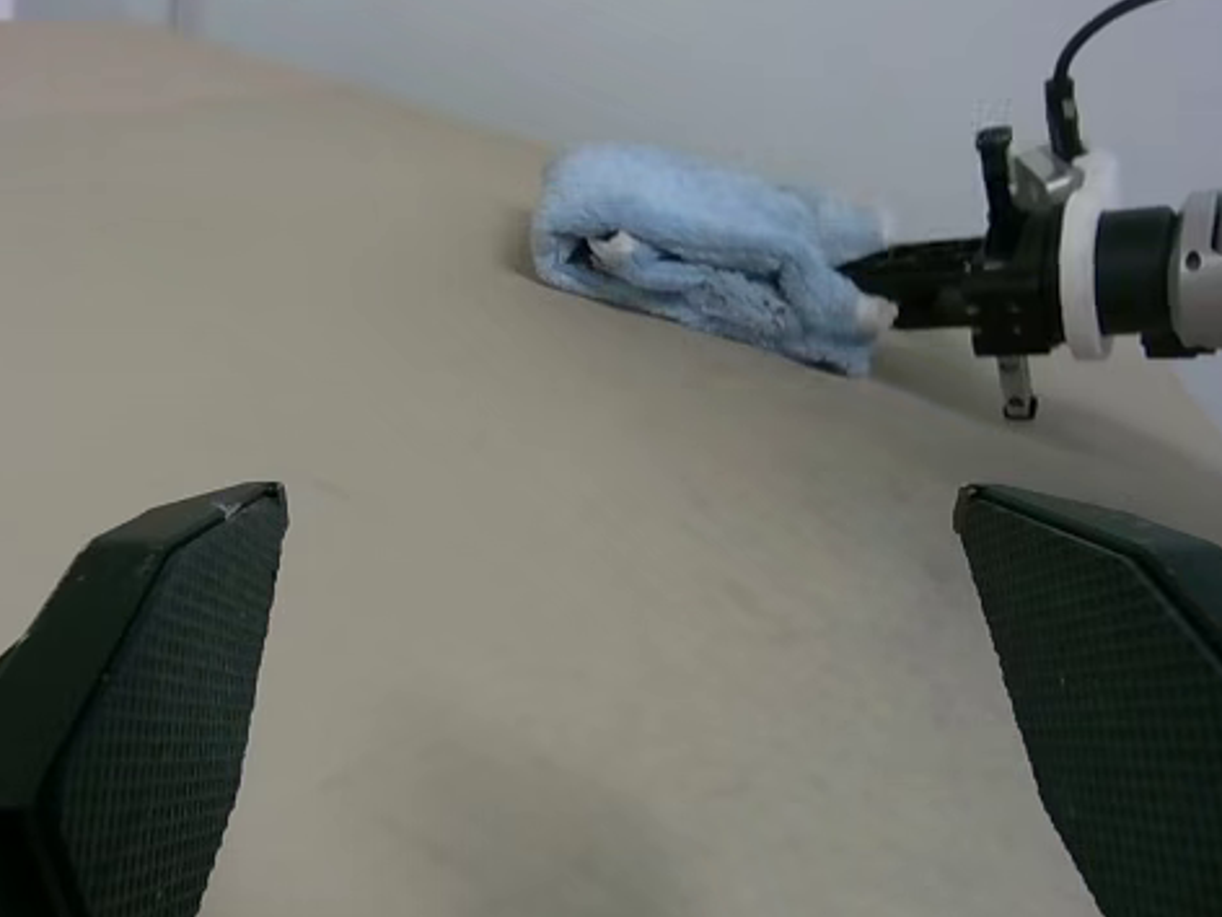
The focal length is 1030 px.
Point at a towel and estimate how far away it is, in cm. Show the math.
Location: (710, 257)
Edge pixels: (540, 197), (875, 298)
Size in the image = √((875 − 540)² + (298 − 197)²) = 350 px
Physical size ≈ 14.3 cm
Distance = focal length × physical size ÷ size in the image = 1030 × 14.3 ÷ 350 = 42.1 cm
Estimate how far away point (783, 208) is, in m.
0.43
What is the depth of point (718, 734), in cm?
19.5
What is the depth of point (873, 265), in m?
0.41
